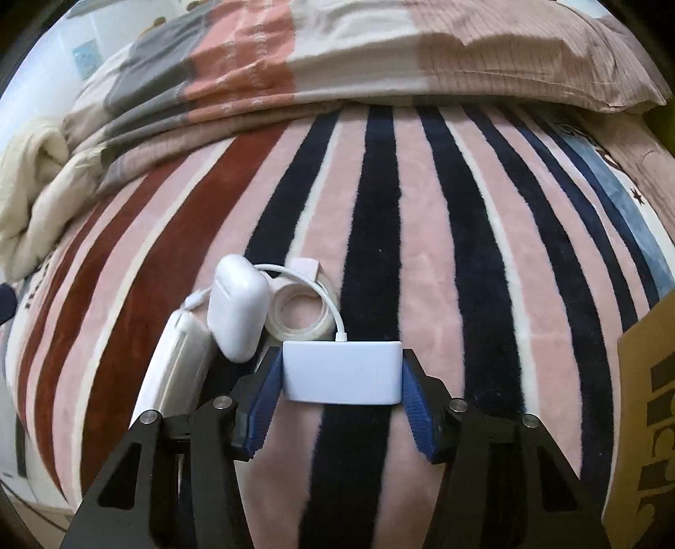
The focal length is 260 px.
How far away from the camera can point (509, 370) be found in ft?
0.342

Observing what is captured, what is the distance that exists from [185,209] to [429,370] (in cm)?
24.5

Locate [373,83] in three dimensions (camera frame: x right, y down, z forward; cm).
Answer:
(4.5, -25.0, 24.4)

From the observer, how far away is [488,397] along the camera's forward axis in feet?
0.329

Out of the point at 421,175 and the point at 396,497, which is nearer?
the point at 396,497

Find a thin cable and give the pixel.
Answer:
(333, 311)

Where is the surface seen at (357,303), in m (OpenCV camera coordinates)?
(0.012, 0.008, 0.139)

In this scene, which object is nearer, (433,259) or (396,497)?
(396,497)

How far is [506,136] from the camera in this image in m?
0.228

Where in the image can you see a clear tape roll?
(302, 315)

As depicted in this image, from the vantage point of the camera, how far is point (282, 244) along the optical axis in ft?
0.556

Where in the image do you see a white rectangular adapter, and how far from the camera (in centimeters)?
(341, 370), 10.9 centimeters

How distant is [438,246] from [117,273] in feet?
0.906

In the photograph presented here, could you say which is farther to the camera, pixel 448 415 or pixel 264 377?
pixel 264 377

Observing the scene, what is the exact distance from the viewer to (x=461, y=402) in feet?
0.248

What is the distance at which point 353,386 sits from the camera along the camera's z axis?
0.107 metres

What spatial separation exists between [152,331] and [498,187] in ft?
0.939

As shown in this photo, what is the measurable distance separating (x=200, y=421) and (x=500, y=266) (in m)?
0.169

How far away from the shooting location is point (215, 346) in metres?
0.133

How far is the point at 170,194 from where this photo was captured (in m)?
0.241

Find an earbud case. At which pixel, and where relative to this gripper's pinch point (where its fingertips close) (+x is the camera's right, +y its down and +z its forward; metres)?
(238, 310), offset (-0.044, -0.027, -0.019)
